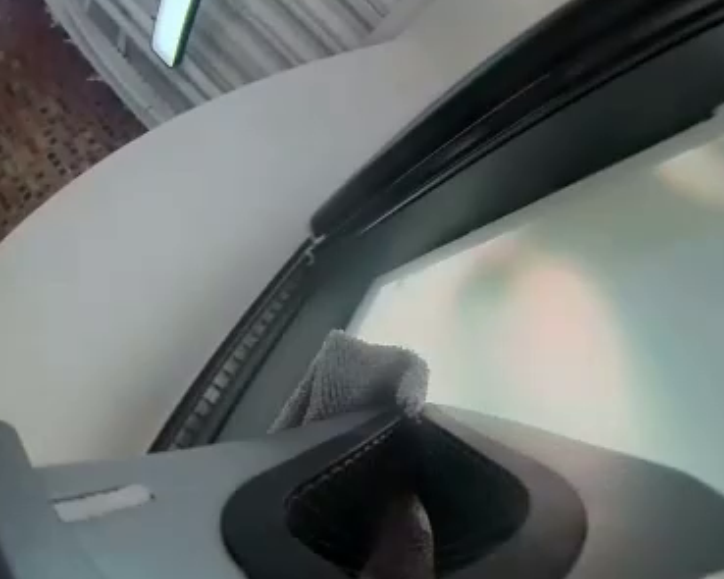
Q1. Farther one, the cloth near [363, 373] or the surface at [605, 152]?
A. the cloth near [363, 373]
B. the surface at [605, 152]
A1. B

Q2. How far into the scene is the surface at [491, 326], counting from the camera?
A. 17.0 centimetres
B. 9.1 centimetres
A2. A

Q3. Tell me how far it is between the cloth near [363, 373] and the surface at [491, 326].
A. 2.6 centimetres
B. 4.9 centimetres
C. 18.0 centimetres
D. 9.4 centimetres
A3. D

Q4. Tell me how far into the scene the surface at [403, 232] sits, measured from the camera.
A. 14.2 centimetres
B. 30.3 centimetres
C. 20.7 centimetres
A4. B

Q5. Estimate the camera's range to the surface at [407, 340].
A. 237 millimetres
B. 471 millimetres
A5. A

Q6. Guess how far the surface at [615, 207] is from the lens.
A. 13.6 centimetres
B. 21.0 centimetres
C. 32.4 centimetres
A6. A

